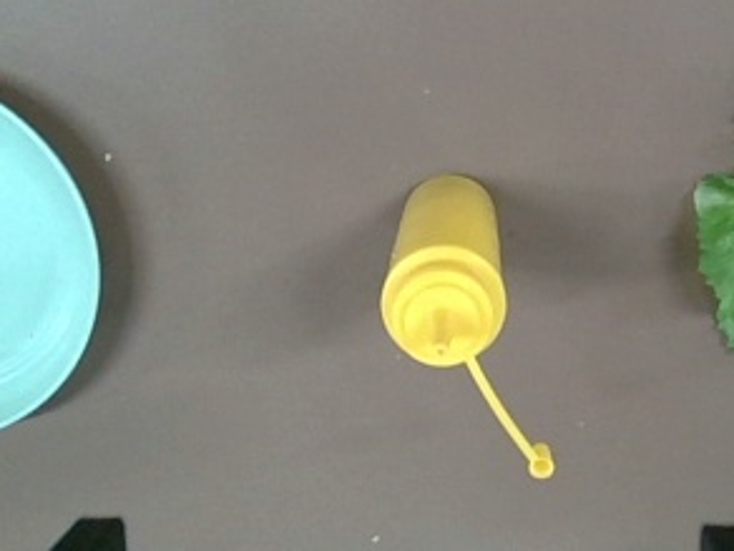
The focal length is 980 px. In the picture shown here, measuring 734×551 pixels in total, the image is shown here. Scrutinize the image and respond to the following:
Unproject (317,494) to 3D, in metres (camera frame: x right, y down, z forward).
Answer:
(-0.026, 0.121, 0.561)

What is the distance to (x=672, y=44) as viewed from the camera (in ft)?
1.506

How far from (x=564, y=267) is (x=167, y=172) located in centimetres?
21.0

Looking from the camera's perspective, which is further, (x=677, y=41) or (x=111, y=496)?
(x=111, y=496)

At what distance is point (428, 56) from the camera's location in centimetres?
47.4

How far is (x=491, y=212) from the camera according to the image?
0.459 m

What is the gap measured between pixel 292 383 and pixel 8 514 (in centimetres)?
18.2

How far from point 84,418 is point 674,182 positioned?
1.122 ft

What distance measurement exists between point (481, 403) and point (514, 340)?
0.041 metres

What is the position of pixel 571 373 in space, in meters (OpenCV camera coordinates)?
(0.111, 0.053, 0.522)

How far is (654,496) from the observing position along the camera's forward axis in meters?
0.541

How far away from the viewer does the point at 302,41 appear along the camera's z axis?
0.478 metres

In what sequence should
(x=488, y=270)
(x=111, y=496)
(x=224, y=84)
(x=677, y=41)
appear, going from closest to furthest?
(x=488, y=270) → (x=677, y=41) → (x=224, y=84) → (x=111, y=496)

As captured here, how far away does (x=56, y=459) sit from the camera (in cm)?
56.9

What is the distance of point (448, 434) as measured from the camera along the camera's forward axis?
1.774ft

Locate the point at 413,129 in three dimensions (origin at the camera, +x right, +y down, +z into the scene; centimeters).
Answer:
(2.4, -7.4, 48.7)

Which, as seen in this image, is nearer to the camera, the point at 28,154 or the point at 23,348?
the point at 28,154

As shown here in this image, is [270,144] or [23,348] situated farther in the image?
[23,348]

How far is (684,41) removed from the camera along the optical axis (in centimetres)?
45.8

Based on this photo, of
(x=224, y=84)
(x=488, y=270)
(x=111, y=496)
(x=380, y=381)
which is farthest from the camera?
(x=111, y=496)

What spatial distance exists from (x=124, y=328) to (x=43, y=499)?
116 millimetres

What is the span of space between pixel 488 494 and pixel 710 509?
0.125 m

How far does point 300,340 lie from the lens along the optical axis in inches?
20.91
